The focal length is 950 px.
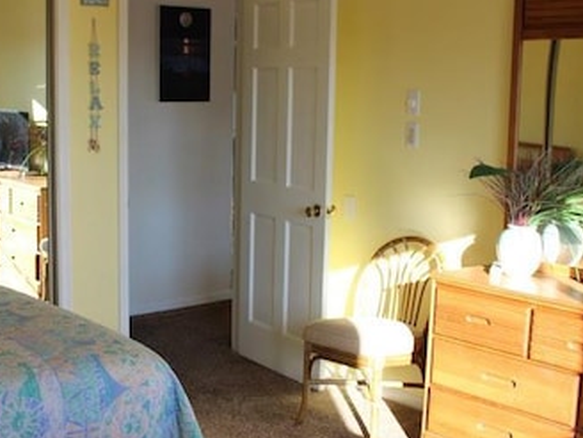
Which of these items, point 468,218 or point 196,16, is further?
point 196,16

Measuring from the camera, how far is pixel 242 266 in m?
5.45

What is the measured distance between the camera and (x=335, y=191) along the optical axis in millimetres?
5069

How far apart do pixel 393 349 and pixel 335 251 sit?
97 cm

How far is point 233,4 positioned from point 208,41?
0.33 metres

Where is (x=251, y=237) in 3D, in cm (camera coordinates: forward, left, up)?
(537, 23, -11)

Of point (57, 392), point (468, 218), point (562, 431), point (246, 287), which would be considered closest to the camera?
point (57, 392)

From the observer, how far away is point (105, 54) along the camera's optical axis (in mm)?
4822

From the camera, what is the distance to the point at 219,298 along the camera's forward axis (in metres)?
6.84

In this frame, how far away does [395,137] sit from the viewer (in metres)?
4.75

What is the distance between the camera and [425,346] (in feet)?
14.3

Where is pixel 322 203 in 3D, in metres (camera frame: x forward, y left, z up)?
(4.83, -0.15, 0.07)

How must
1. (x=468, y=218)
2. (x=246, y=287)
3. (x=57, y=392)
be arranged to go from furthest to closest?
(x=246, y=287)
(x=468, y=218)
(x=57, y=392)

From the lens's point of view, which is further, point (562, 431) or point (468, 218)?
point (468, 218)

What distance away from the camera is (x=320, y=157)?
483cm

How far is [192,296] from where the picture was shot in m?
6.69

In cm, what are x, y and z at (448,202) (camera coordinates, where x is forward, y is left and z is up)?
(452, -73, 8)

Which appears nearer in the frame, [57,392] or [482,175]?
[57,392]

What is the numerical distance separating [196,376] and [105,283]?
704 millimetres

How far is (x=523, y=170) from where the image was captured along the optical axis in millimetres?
4114

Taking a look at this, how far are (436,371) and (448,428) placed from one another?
0.24m

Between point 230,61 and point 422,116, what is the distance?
7.61 feet

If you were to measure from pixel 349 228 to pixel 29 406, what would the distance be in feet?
9.04
